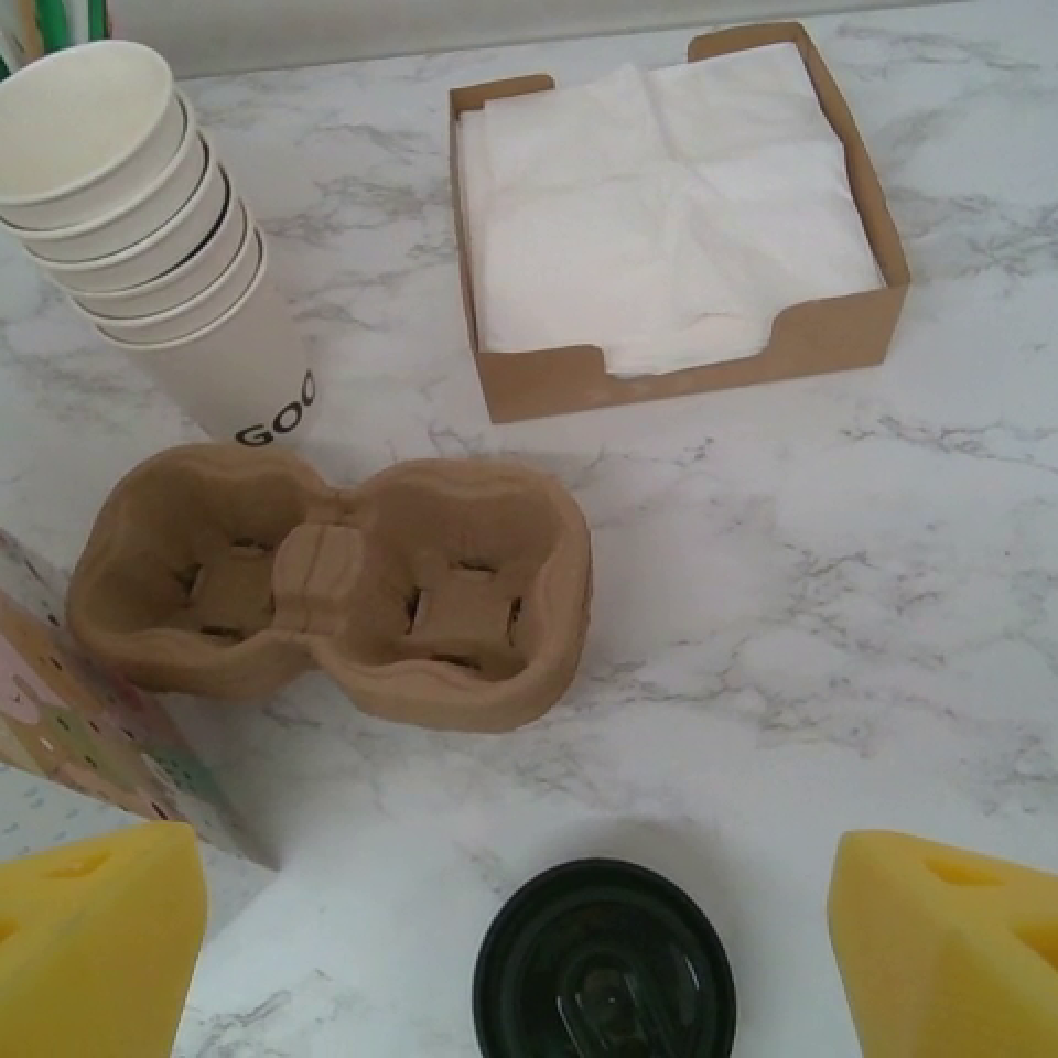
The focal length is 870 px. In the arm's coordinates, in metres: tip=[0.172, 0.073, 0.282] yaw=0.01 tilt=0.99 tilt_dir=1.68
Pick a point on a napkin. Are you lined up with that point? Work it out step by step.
Napkin: pixel (655, 210)
Spot straight below the gripper: (619, 980)
Gap right in the picture ~ 0.042 m
Gap up in the picture ~ 0.357 m
Picture right, in the arm's axes = (cos(yaw), sin(yaw)) = (cos(0.01), sin(0.01)) = (1.000, 0.010)
Picture up, in the arm's axes = (-sin(yaw), cos(yaw)) = (-0.010, 1.000)
Move = gap right * picture right + gap up * picture up = 0.042 * (1.000, 0.010) + 0.357 * (-0.010, 1.000) = (0.038, 0.357) m
Target = tip + move = (0.172, 0.073) + (0.038, 0.357) = (0.210, 0.430) m
Distance to move = sqrt(0.038**2 + 0.357**2) = 0.359 m
Lined up (within 0.02 m)? 0.359 >= 0.02, so no
